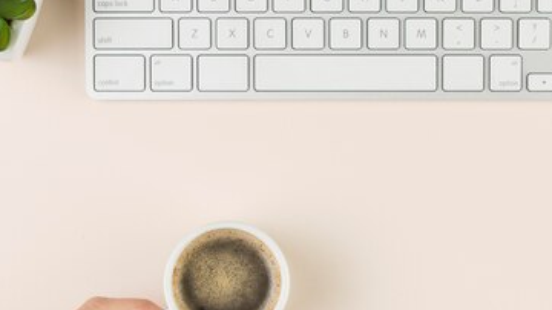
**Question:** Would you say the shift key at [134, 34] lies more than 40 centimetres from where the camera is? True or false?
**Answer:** True.

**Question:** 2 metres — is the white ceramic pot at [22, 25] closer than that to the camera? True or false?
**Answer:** True.

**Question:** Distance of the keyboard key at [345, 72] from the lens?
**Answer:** 67.4 centimetres.

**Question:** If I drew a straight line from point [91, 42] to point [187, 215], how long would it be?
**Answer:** 9.9 centimetres.

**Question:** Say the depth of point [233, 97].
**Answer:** 67.5 centimetres.

